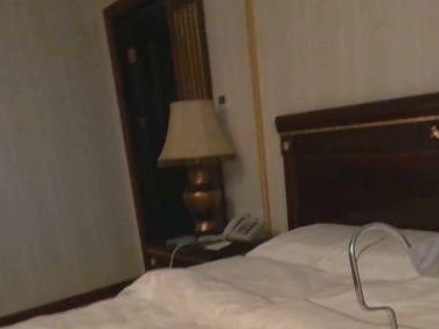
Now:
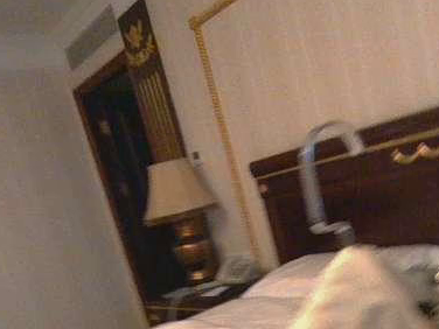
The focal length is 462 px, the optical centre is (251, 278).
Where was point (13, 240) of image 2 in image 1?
[19, 159]
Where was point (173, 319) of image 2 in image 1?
[172, 266]
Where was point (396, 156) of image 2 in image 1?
[435, 133]
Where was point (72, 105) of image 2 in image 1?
[101, 25]
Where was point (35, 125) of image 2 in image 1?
[58, 40]
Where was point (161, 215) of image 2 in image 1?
[176, 157]
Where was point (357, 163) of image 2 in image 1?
[391, 135]
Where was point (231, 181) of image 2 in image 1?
[254, 133]
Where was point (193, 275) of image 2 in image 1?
[199, 225]
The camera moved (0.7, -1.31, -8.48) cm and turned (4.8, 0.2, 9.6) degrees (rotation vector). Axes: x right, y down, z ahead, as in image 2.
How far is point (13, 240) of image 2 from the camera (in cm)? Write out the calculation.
Same point in image 1: (19, 159)
Lens distortion: small
With the camera's turn undone = (19, 159) rotated by (-4.8, -0.2, -9.6) degrees = (7, 239)
Parallax in x = 7 - 13 = -6 px, too small to triangulate
Depth ≈ 330.4 cm
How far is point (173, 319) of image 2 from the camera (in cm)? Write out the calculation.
Same point in image 1: (172, 266)
Lens distortion: small
With the camera's turn undone = (172, 266) rotated by (-4.8, -0.2, -9.6) degrees = (172, 318)
Parallax in x = 172 - 173 = -1 px, too small to triangulate
Depth ≈ 246.7 cm
